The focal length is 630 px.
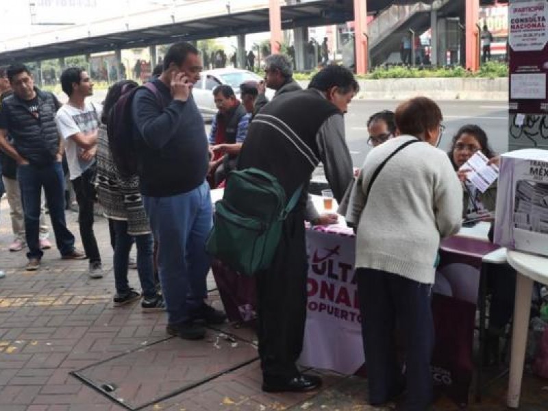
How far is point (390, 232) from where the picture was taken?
110 inches

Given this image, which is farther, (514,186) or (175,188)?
(175,188)

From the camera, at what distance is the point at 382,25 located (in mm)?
30094

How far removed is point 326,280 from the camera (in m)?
3.50

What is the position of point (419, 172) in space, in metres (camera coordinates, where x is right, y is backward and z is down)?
(0.62, -2.70, -0.14)

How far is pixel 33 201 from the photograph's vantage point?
5633mm

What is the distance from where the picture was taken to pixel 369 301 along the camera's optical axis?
2984mm

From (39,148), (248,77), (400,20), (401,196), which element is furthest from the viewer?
(400,20)

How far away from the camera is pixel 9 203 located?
652cm

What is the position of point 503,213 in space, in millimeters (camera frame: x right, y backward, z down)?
(1049, -2895, 36)

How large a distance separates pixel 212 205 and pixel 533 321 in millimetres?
2105

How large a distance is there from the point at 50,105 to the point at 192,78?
8.12ft

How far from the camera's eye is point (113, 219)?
4.46m

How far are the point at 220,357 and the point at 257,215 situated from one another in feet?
3.81

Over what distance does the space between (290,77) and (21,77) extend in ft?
7.62

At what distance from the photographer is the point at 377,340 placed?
3.03 meters

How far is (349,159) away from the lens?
3.03 metres

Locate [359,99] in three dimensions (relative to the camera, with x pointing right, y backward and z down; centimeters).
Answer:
(310, -2306, -385)

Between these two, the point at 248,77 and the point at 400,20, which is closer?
the point at 248,77

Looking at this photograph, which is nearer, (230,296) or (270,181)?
(270,181)

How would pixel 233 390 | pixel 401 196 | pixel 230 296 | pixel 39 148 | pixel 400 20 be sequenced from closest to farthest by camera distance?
pixel 401 196 < pixel 233 390 < pixel 230 296 < pixel 39 148 < pixel 400 20

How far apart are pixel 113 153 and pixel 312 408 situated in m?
1.90

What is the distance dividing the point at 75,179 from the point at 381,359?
10.7 ft
